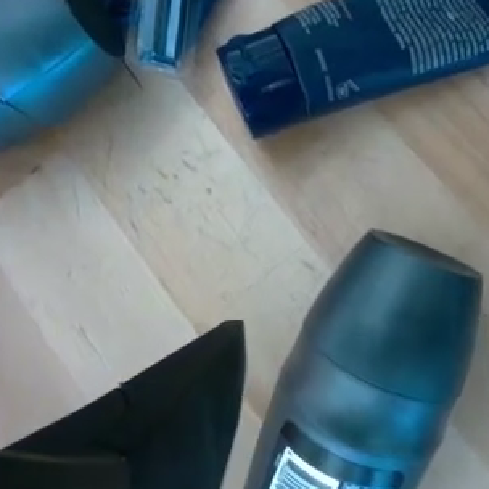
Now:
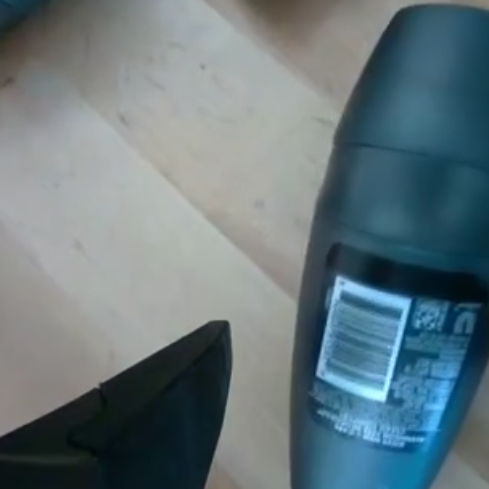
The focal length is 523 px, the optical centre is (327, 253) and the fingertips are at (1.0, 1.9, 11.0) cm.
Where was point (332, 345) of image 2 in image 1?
out of view
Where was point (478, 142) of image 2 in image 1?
[412, 375]
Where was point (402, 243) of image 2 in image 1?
[340, 441]
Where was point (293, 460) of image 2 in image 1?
out of view
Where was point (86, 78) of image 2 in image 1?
[105, 182]
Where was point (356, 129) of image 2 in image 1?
[317, 334]
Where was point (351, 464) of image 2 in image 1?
out of view
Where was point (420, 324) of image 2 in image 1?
out of view
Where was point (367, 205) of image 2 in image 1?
[317, 403]
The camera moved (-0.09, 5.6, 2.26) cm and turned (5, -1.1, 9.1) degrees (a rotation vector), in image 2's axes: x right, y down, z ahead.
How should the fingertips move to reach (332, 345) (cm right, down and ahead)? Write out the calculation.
Same point in image 1: out of view, so can't triangulate
Estimated depth ≈ 10.5 cm
Right of the camera = (x - centre x) × depth / focal length = (332 - 327) × 10.5 / 523 = 0.1 cm
Down from the camera = (y - centre y) × depth / focal length = (345 - 253) × 10.5 / 523 = 1.8 cm
Offset = (right, down, depth) - fingertips = (0.1, 1.8, 10.5) - (1.0, 1.9, 11.0) = (-0.9, -0.1, -0.5) cm
Between the fingers? yes
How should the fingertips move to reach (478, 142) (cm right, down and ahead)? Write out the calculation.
Same point in image 1: (412, 375)
Lens distortion: small
Without the rotation = (412, 375) rotated by (-5, 1.1, -9.1) degrees = (447, 408)
Shift in y = 408 - 142 = 266 px
Pixels from centre = 408 - 253 = 155 px
Depth = (focal length × move down - pixels from centre × move ahead) / shift = (523 × 5.6 - 155 × 2.26) / 266 = (2928.8 - 350.3) / 266 = 2578.5 / 266 = 9.7 cm
Right of the camera = (x - centre x) × depth / focal length = (478 - 327) × 9.7 / 523 = 2.8 cm
Down from the camera = (y - centre y) × depth / focal length = (142 - 253) × 9.7 / 523 = -2.1 cm
Offset = (right, down, depth) - fingertips = (2.8, -2.1, 9.7) - (1.0, 1.9, 11.0) = (1.8, -4.0, -1.3) cm
Between the fingers? no
